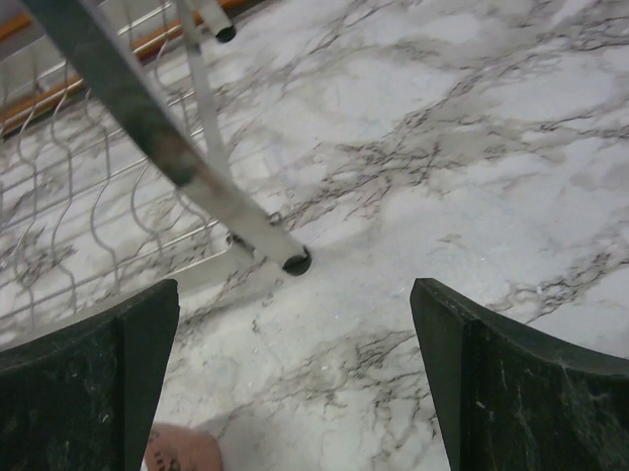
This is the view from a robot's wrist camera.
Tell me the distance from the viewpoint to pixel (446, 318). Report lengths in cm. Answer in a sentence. It's about 11.3 cm away.
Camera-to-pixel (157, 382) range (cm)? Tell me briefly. About 12.6 cm.
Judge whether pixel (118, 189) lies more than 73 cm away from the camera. No.
